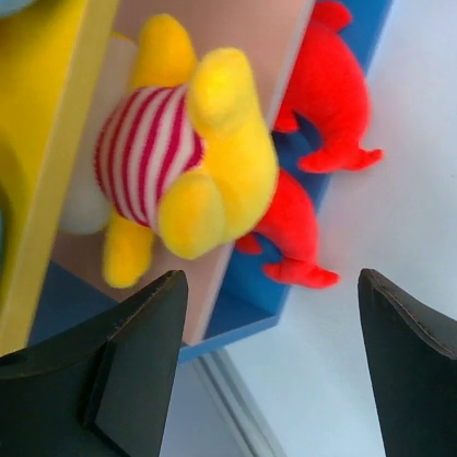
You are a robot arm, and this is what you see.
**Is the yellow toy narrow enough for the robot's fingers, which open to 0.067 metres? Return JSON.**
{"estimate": false}

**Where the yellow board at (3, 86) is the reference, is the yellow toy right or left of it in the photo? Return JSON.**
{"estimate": "right"}

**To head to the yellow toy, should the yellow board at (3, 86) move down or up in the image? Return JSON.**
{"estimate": "down"}

